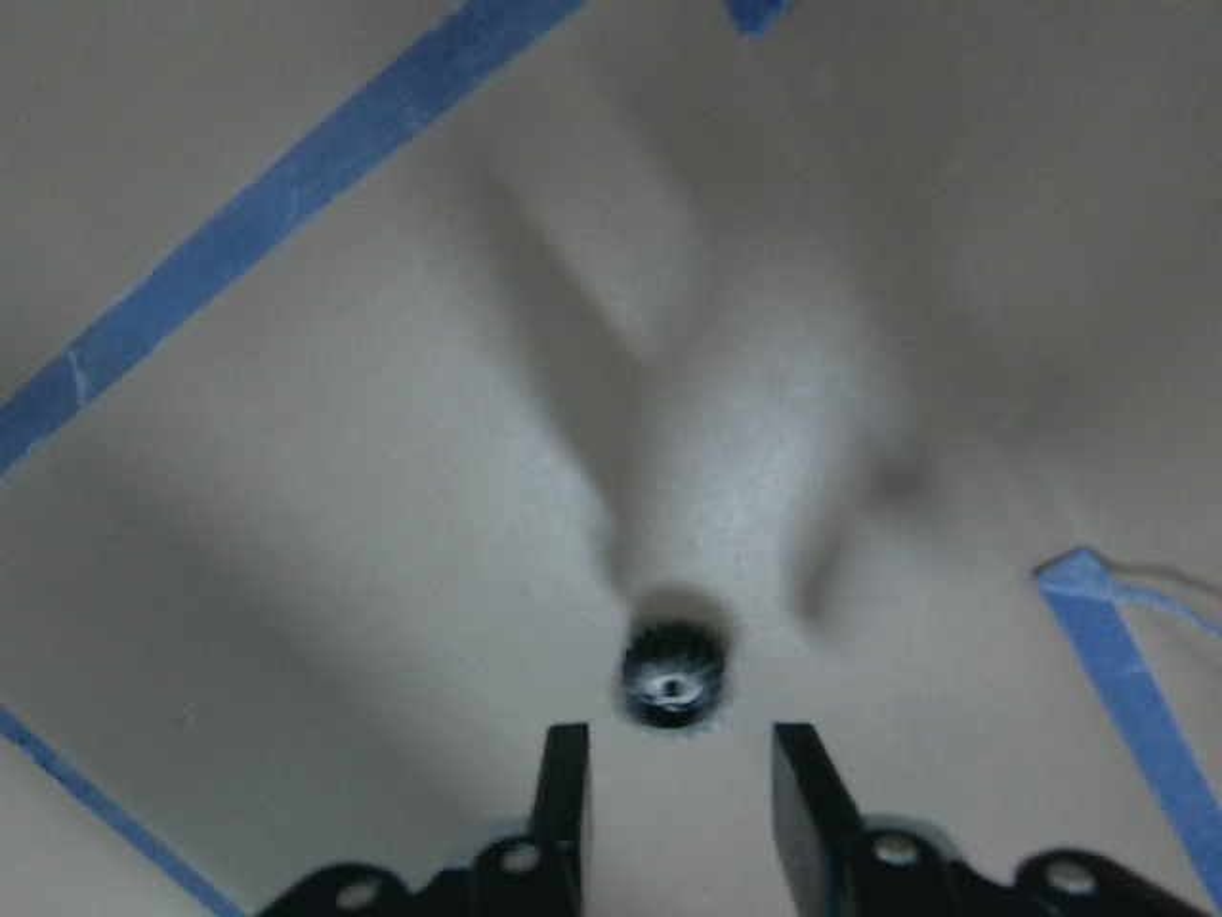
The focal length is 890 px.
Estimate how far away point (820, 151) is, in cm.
13.1
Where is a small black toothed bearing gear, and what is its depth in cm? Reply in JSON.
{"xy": [673, 673], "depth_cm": 18.4}
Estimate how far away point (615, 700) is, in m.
0.192
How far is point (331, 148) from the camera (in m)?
0.142
